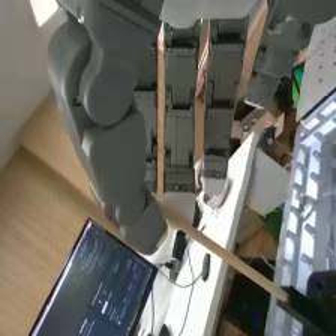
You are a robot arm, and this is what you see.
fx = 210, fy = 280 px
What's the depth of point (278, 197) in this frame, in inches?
26.2 in.

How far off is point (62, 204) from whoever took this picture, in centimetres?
256.0 cm.

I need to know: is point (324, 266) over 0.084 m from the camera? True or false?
True.

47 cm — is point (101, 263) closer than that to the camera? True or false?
False.

